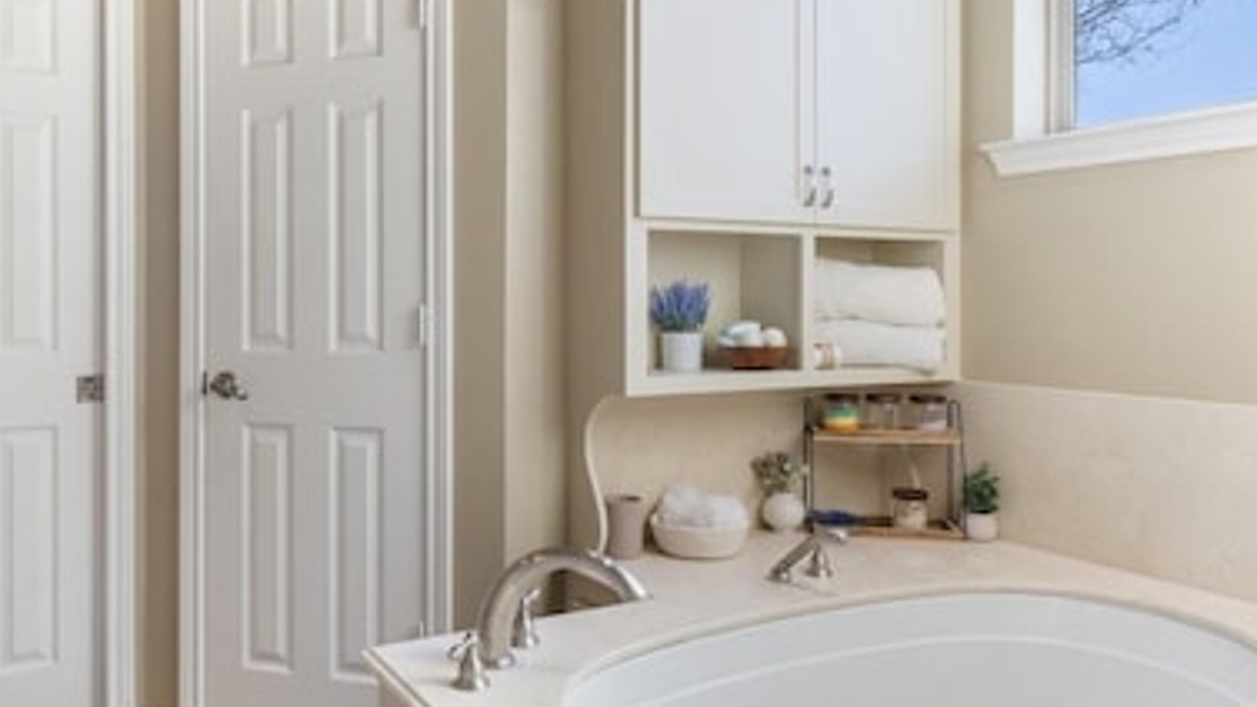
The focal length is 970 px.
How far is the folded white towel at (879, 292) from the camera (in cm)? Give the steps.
Edge pixels: (813, 287), (945, 299)
Actual size ≈ 32.0 cm
Size in pixels = sqrt((945 - 813)^2 + (299 - 287)^2) = 133 px
Distance = focal length * actual size / size in pixels = 970 * 32.0 / 133 = 233.4 cm
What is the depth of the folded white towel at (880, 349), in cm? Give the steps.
Edge pixels: (814, 342), (945, 349)
Actual size ≈ 31.6 cm
Size in pixels = sqrt((945 - 814)^2 + (349 - 342)^2) = 131 px
Distance = focal length * actual size / size in pixels = 970 * 31.6 / 131 = 234.0 cm
